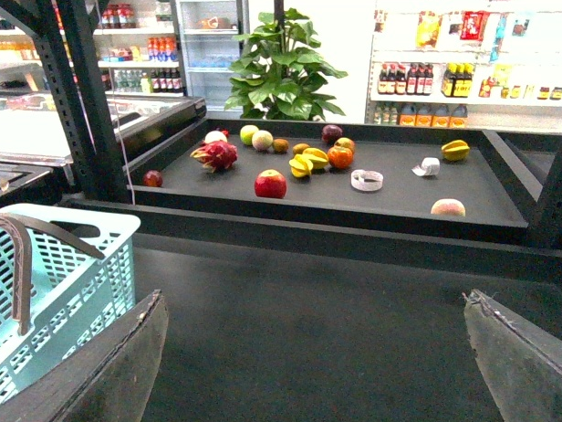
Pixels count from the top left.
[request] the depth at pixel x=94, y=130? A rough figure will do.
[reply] 36 inches
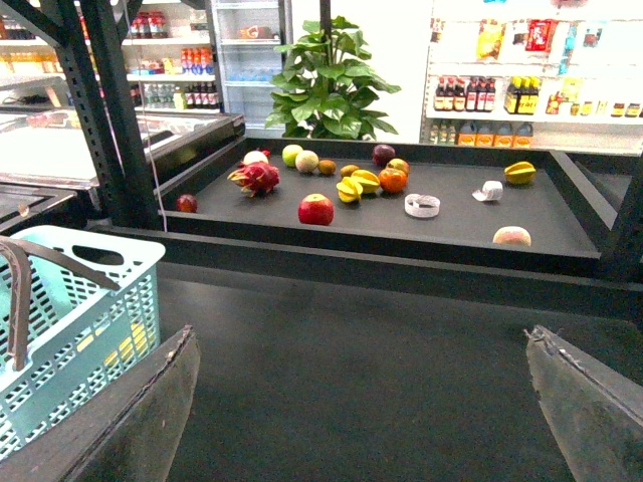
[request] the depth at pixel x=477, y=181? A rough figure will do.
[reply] 53 inches
